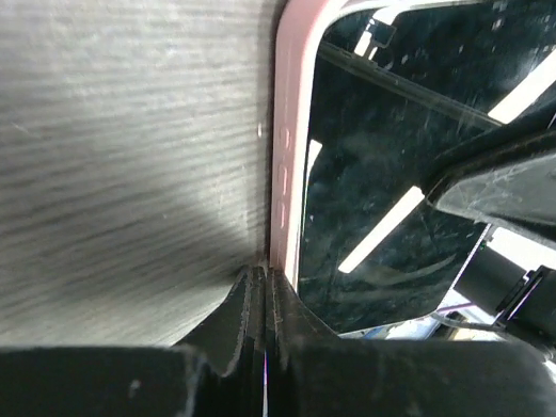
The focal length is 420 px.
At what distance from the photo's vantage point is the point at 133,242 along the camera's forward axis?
0.327 ft

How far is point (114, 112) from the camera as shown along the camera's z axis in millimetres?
77

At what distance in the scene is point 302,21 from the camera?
3.47 inches

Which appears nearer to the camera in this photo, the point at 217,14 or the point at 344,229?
the point at 217,14

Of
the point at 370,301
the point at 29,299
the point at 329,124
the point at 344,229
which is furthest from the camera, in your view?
the point at 370,301

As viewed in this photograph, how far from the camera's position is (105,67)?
0.071 m

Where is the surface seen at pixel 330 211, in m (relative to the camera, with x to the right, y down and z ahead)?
(0.016, 0.001, 0.132)

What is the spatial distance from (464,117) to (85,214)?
0.103 m

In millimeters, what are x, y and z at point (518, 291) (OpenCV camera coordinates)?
(246, 85, 426)

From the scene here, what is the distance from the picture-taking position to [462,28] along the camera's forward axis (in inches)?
3.92

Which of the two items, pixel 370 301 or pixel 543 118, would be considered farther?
pixel 370 301

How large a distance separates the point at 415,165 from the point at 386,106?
2.8 cm

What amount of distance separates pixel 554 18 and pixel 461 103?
27 mm

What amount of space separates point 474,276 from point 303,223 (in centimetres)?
38.0

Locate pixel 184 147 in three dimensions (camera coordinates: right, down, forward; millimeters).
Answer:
(-21, -14, 95)

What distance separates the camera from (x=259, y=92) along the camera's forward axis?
0.335 feet

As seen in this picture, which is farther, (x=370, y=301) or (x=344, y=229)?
(x=370, y=301)

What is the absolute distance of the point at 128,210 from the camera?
0.093m

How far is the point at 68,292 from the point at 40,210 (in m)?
0.025

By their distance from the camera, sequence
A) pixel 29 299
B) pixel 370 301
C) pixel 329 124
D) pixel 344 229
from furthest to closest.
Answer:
pixel 370 301, pixel 344 229, pixel 329 124, pixel 29 299

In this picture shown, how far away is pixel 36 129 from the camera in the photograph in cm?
6.9

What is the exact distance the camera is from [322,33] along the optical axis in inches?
3.55

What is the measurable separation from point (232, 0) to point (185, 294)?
8.4cm
